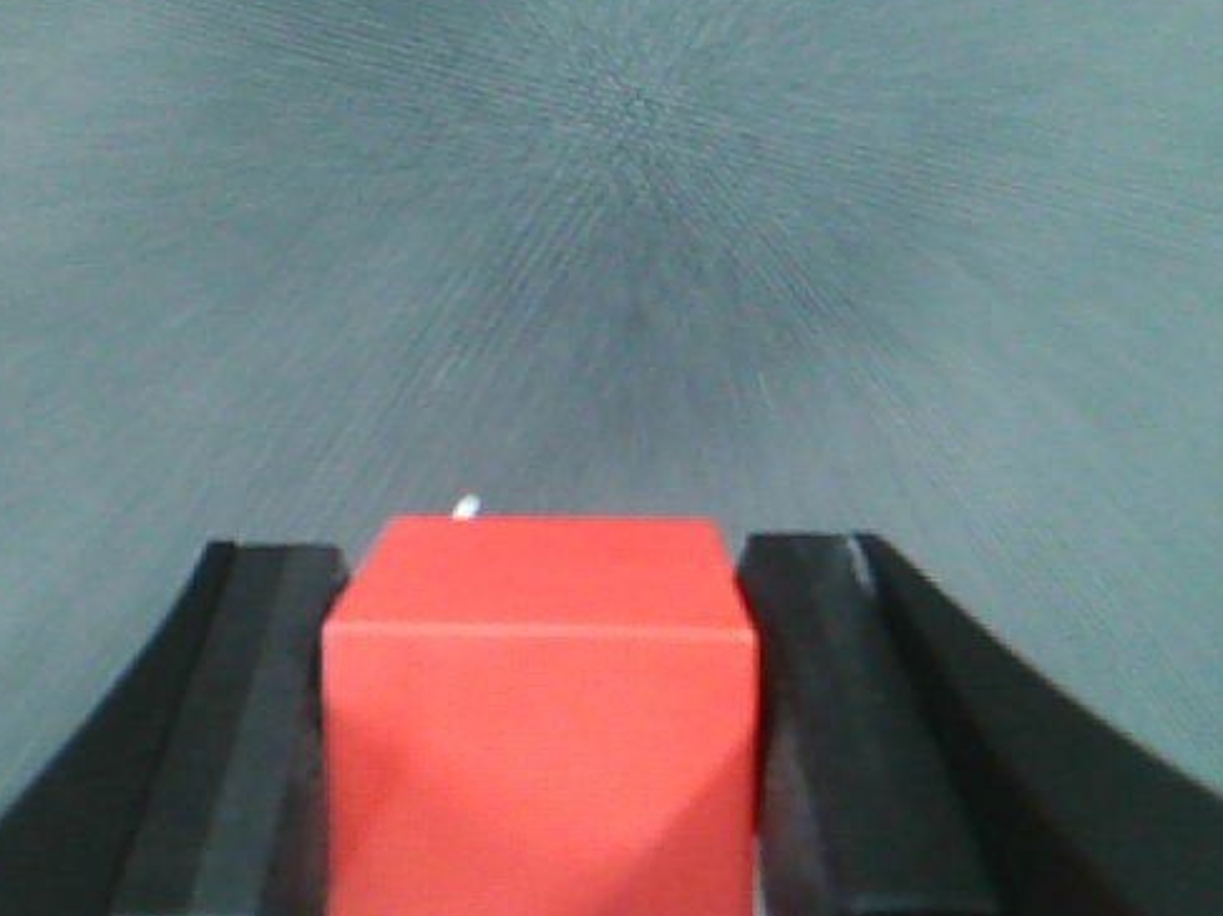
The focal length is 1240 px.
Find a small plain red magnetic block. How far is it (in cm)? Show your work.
Pixel: (542, 680)
Opposite edges: (325, 723), (756, 723)
Size in pixels = 756 - 325 = 431 px
Physical size ~ 3.3 cm
Distance from the camera = focal length * physical size / size in pixels = 1240 * 3.3 / 431 = 9.5 cm
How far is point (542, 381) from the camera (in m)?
0.192
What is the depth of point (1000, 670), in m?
0.087
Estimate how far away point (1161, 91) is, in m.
0.198
